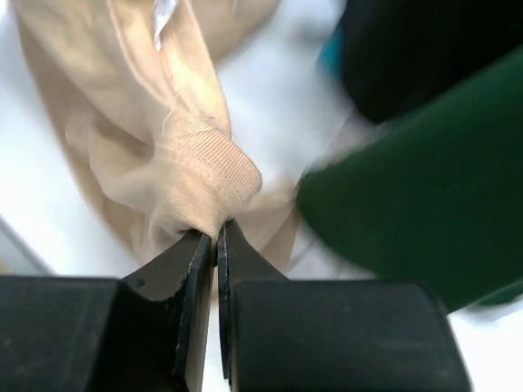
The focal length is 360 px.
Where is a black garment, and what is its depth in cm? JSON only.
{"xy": [427, 20], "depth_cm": 19.5}
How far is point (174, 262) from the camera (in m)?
0.090
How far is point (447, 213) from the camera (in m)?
0.145
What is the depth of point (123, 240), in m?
0.332
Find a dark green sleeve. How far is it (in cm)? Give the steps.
Location: (423, 206)
Opposite edges: (405, 120), (504, 286)
Span in the image = √((504 - 405)² + (286 - 120)²) = 193 px
Real span ≈ 7.7 cm
Depth = focal length · real span / span in the image = 360 · 7.7 / 193 = 14.4 cm
